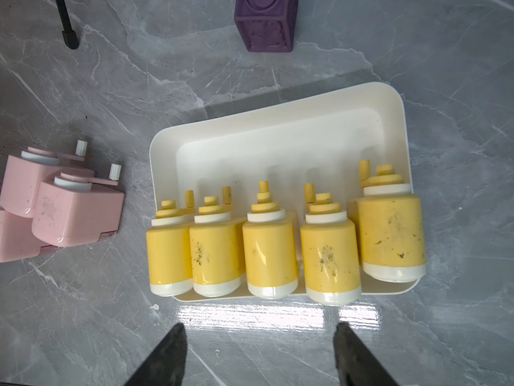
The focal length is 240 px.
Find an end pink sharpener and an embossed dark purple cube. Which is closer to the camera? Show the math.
End pink sharpener: pixel (78, 214), depth: about 26.9 cm
Embossed dark purple cube: pixel (264, 10), depth: about 23.4 cm
Compare the depths: 23.4 < 26.9
Closer to the camera: embossed dark purple cube
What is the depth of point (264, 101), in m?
0.290
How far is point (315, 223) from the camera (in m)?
0.200
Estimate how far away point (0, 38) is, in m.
0.387
